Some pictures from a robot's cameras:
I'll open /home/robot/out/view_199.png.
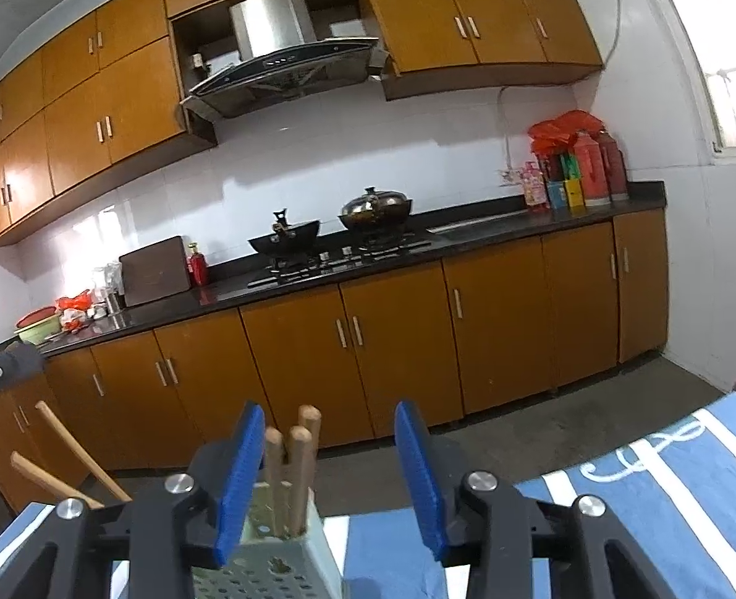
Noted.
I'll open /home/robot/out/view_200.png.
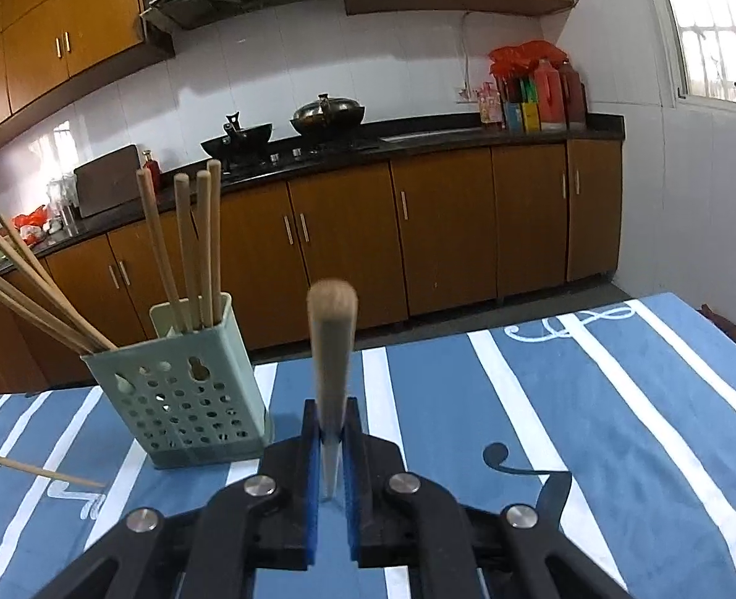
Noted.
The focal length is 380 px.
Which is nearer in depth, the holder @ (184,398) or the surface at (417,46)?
holder @ (184,398)
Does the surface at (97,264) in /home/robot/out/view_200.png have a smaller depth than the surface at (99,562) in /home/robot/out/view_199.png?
Nope
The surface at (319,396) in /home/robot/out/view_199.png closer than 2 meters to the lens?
Yep
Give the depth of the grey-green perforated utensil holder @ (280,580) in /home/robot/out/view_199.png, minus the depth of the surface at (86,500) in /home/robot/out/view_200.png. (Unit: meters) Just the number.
-0.04
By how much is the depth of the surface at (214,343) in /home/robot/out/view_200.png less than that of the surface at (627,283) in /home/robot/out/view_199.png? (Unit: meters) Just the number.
1.13
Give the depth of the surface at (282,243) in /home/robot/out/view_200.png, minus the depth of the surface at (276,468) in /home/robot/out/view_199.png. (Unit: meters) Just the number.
1.22
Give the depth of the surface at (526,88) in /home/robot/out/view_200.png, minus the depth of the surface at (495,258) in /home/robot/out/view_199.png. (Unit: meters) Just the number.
0.27
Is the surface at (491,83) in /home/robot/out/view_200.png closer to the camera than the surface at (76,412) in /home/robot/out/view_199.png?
Nope
